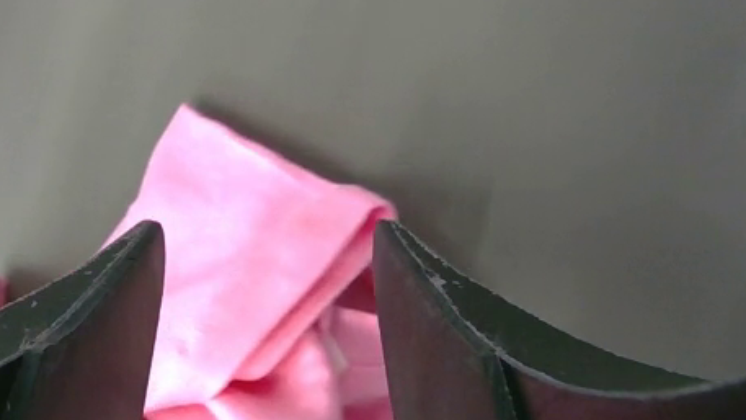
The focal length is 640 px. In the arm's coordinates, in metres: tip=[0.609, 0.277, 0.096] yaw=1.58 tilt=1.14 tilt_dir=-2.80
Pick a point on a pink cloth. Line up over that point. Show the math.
Pink cloth: at (268, 399)
Where the gripper would land: (340, 234)
Gap right in the picture ≈ -0.016 m
Gap up in the picture ≈ -0.044 m
Picture right, in the arm's axes = (cos(yaw), sin(yaw)) = (cos(1.58), sin(1.58)) = (-0.009, 1.000)
Picture up, in the arm's axes = (-sin(yaw), cos(yaw)) = (-1.000, -0.009)
Move = gap right × picture right + gap up × picture up = -0.016 × (-0.009, 1.000) + (-0.044) × (-1.000, -0.009) = (0.044, -0.016) m
New position = tip + move = (0.609, 0.277) + (0.044, -0.016) = (0.653, 0.261) m
Distance to move = √(0.044² + (-0.016)²) = 0.047 m
Lined up before the move (within 0.02 m)? 0.047 ≥ 0.02, so no
